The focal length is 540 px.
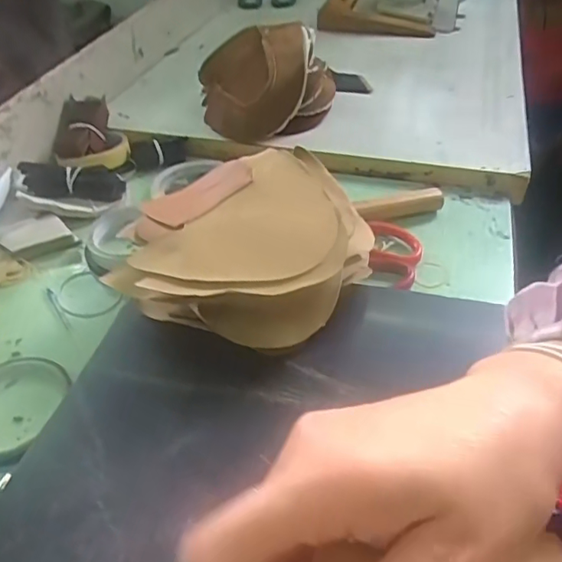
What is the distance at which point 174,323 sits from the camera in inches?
16.00

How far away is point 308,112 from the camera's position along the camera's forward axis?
2.084 feet

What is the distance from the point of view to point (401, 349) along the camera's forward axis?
1.341ft

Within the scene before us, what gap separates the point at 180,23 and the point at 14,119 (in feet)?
1.200

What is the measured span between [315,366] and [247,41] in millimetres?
389

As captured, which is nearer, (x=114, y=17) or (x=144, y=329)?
(x=144, y=329)

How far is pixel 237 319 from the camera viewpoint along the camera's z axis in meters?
0.372

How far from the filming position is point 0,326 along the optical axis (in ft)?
1.492

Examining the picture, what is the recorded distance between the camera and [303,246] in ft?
1.348

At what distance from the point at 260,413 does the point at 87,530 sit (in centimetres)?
12.2

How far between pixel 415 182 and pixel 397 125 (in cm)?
16.4

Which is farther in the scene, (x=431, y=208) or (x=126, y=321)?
(x=431, y=208)

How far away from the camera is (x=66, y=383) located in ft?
1.339

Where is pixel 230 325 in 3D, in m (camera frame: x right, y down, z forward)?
(-0.035, 0.031, 0.375)

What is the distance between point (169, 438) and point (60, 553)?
85 mm

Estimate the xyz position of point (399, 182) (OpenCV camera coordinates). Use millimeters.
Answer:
(132, -110, 605)

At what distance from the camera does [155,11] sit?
0.769 meters

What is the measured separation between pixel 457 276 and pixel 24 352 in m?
0.375

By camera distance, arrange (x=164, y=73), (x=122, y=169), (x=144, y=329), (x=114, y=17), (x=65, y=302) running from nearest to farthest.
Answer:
(x=144, y=329) → (x=65, y=302) → (x=122, y=169) → (x=164, y=73) → (x=114, y=17)

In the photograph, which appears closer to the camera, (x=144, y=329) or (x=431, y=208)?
(x=144, y=329)

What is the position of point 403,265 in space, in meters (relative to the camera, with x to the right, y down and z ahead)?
(0.111, -0.014, 0.490)

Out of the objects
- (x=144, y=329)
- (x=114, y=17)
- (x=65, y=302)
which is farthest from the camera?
(x=114, y=17)

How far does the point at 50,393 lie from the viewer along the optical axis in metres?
0.403
